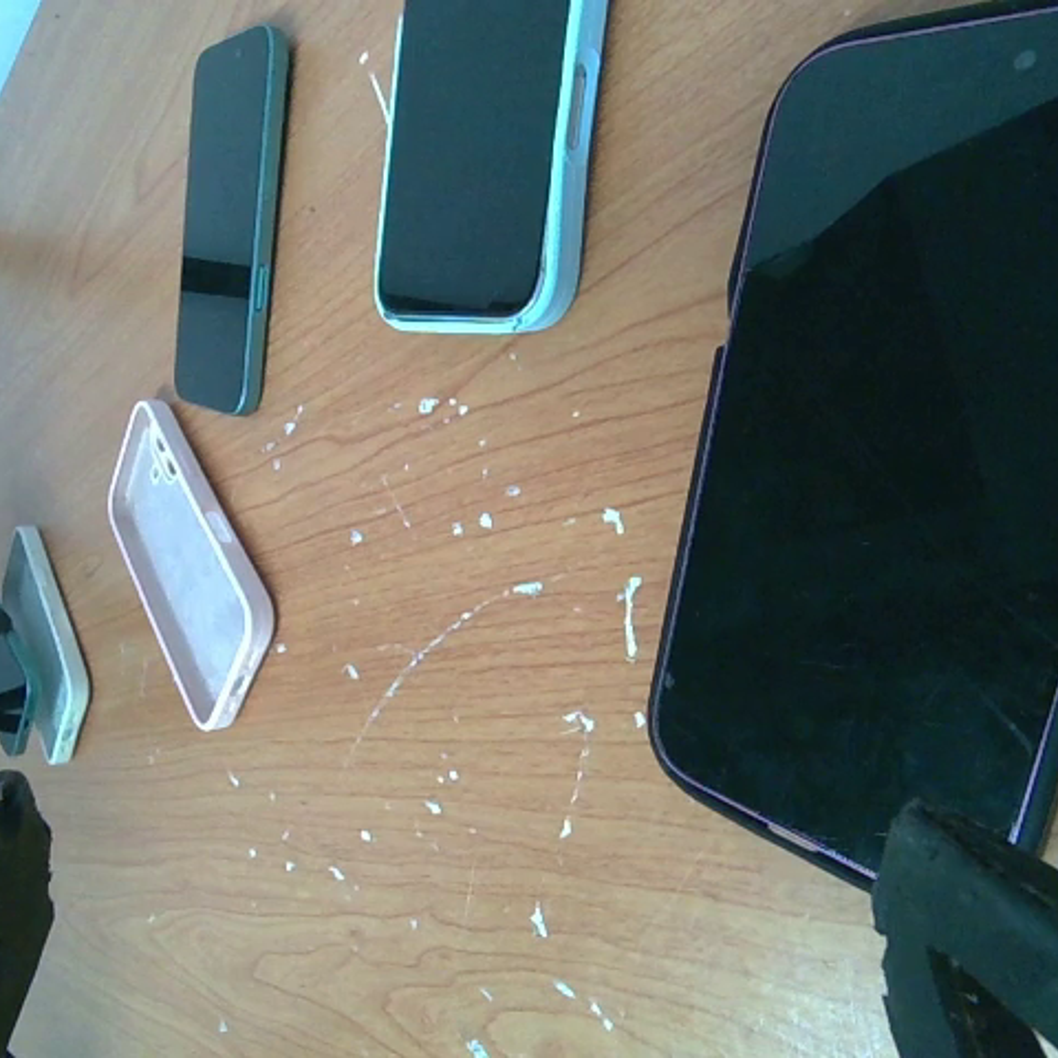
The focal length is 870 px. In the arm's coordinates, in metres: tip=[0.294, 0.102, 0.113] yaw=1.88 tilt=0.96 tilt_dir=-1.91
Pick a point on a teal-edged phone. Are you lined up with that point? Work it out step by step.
Teal-edged phone: at (243, 71)
Going straight down, the gripper lands at: (854, 710)
Gap right in the image ≈ -0.225 m
Gap up in the image ≈ 0.215 m
Image right, in the arm's axes = (cos(yaw), sin(yaw)) = (cos(1.88), sin(1.88)) = (-0.304, 0.953)
Image up, in the arm's axes = (-sin(yaw), cos(yaw)) = (-0.953, -0.304)
Move = gap right · image right + gap up · image up = -0.225 · (-0.304, 0.953) + 0.215 · (-0.953, -0.304) = (-0.136, -0.280) m
Goal = tip + move = (0.294, 0.102) + (-0.136, -0.280) = (0.158, -0.178) m
Distance to move = √((-0.136)² + (-0.280)²) = 0.311 m
Lined up (within 0.02 m)? 0.311 ≥ 0.02, so no
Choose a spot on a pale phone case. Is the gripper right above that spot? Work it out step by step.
Pale phone case: at (203, 596)
Going straight down, the gripper lands at: (854, 710)
Gap right in the image ≈ -0.284 m
Gap up in the image ≈ 0.011 m
Image right, in the arm's axes = (cos(yaw), sin(yaw)) = (cos(1.88), sin(1.88)) = (-0.304, 0.953)
Image up, in the arm's axes = (-sin(yaw), cos(yaw)) = (-0.953, -0.304)
Move = gap right · image right + gap up · image up = -0.284 · (-0.304, 0.953) + 0.011 · (-0.953, -0.304) = (0.076, -0.274) m
Goal = tip + move = (0.294, 0.102) + (0.076, -0.274) = (0.370, -0.172) m
Distance to move = √(0.076² + (-0.274)²) = 0.284 m
Lined up (within 0.02 m)? 0.284 ≥ 0.02, so no
